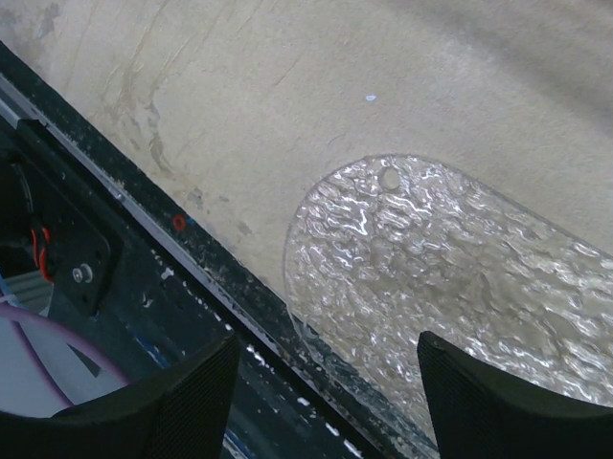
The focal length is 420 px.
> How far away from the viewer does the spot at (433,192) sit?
approximately 16.3 cm
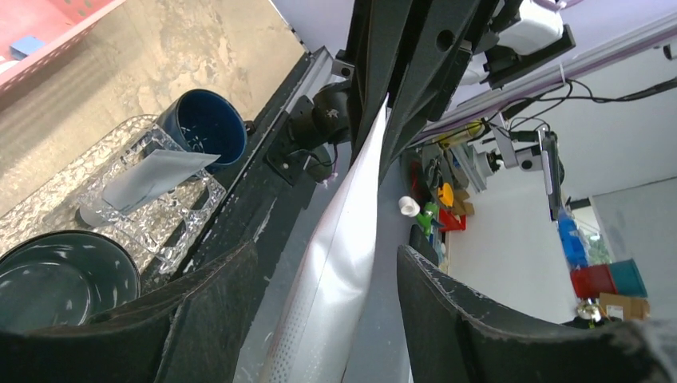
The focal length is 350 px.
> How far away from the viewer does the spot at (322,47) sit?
approximately 80.4 cm
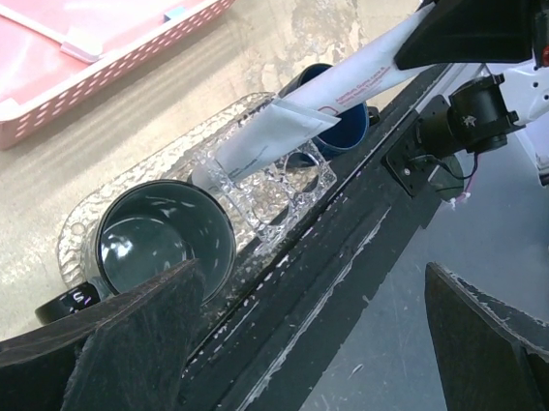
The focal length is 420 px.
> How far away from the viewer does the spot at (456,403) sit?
approximately 10.4 cm
